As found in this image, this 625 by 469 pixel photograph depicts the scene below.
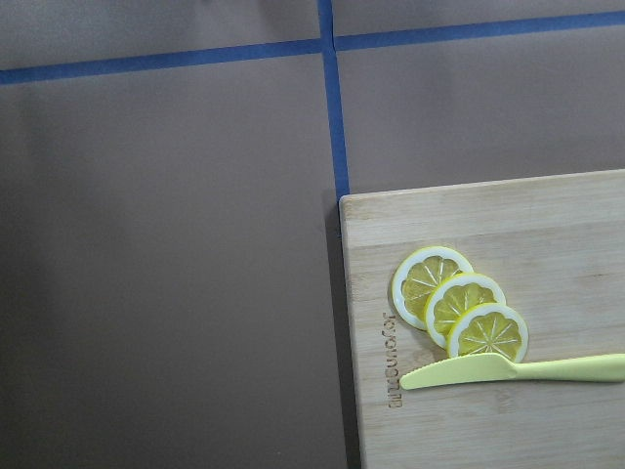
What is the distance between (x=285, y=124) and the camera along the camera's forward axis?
0.323 metres

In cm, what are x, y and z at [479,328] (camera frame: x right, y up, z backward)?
(11.5, -6.4, -31.5)

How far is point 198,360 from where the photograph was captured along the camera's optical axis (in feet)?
1.089

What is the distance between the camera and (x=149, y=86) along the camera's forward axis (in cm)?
31.7

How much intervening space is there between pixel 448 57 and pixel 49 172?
0.964ft

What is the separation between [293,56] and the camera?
1.048ft

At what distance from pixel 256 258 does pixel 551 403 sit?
0.787ft

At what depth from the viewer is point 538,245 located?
320 millimetres

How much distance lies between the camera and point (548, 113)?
32.9 cm

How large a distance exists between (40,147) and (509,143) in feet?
1.093

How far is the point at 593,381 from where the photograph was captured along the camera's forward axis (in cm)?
33.1

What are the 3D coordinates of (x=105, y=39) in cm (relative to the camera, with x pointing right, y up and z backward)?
(-14.3, 13.7, -31.4)

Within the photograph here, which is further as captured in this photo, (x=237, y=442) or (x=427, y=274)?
(x=237, y=442)

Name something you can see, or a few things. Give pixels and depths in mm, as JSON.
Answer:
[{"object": "pale yellow knife", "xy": [508, 369], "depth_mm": 319}]

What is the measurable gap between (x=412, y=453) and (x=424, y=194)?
7.40 inches

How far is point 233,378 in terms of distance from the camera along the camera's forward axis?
33.4cm
